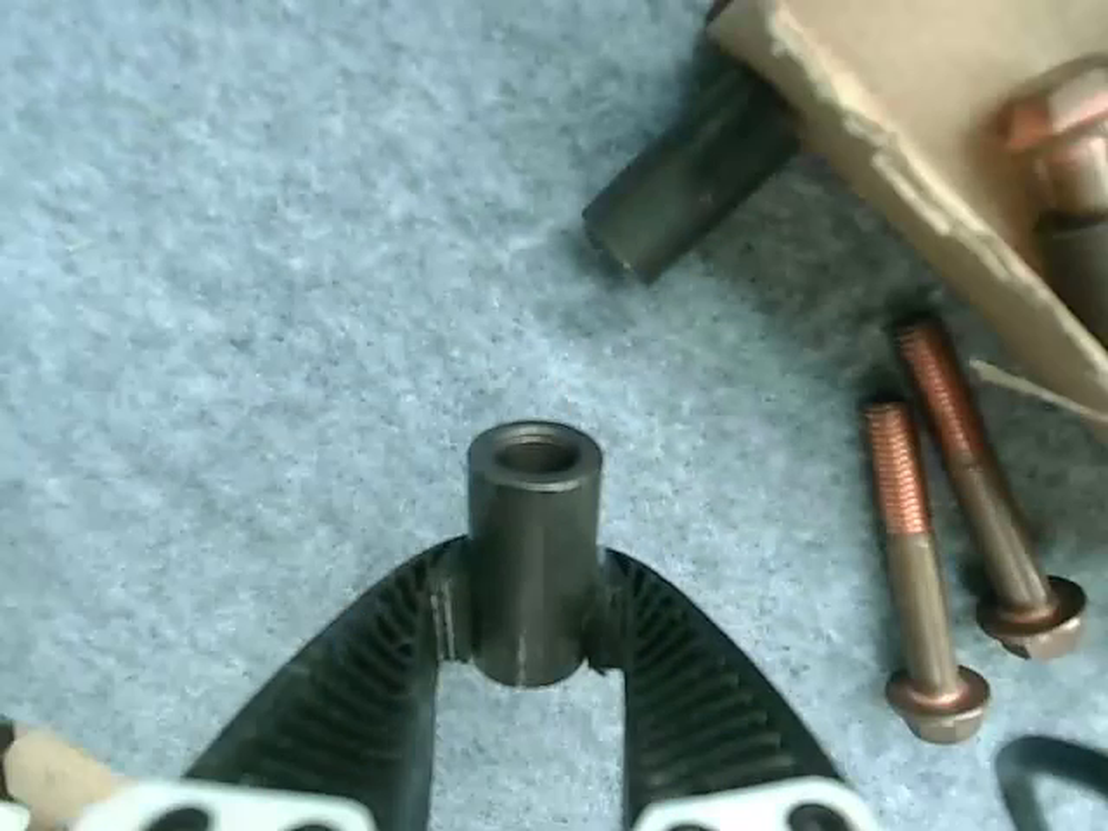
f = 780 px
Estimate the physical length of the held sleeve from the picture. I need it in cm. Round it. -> 4 cm.
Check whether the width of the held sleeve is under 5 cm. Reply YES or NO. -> YES.
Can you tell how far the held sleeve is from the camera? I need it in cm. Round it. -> 10 cm.
